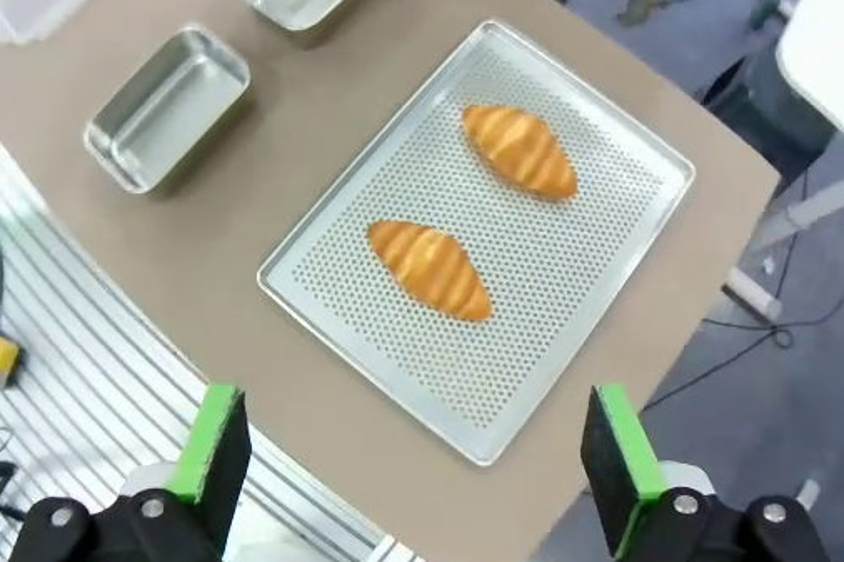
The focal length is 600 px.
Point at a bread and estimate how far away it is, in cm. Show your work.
Position in the image: (429, 262)
Opposite edges: (386, 220), (484, 318)
Size in the image = √((484 - 386)² + (318 - 220)²) = 139 px
True size ≈ 13.8 cm
Depth = focal length × true size / size in the image = 600 × 13.8 / 139 = 59.6 cm
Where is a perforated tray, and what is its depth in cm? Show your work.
Position in the image: (552, 262)
Opposite edges: (367, 145), (594, 322)
Size in the image = √((594 - 367)² + (322 - 145)²) = 288 px
True size ≈ 30.8 cm
Depth = focal length × true size / size in the image = 600 × 30.8 / 288 = 64.2 cm
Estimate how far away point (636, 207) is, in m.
0.642
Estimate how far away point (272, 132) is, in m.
0.664
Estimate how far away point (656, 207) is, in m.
0.641
